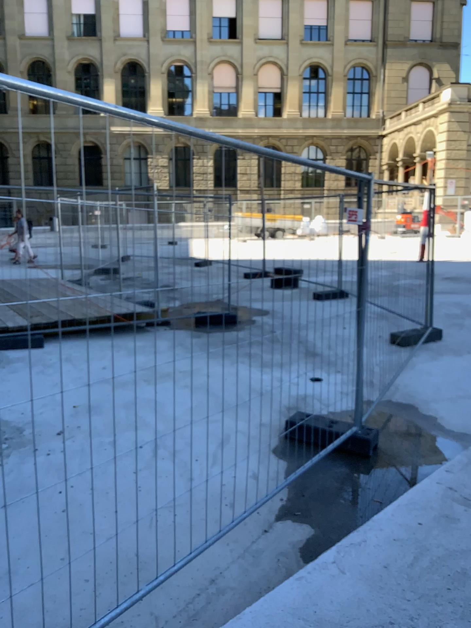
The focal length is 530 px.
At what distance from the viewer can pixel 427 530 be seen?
264 centimetres

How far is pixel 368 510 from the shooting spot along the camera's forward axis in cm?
311

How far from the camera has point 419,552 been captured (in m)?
2.45

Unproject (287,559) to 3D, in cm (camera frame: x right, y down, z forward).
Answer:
(25, 124, 265)

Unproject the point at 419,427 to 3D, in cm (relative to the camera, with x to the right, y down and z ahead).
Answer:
(148, 93, 429)

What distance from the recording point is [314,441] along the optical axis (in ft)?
12.9

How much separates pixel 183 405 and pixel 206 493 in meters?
1.60

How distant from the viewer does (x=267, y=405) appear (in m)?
4.80

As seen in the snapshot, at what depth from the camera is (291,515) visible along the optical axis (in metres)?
3.05

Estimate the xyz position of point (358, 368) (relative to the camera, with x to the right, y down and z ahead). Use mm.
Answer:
(835, 383, 3627)

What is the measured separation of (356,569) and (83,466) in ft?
6.71

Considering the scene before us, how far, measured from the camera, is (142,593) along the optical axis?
2.36 m

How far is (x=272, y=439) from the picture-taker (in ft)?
13.3

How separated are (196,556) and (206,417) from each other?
1.93 metres

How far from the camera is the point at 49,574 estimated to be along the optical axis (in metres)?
2.51

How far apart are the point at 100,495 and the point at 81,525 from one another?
320 mm
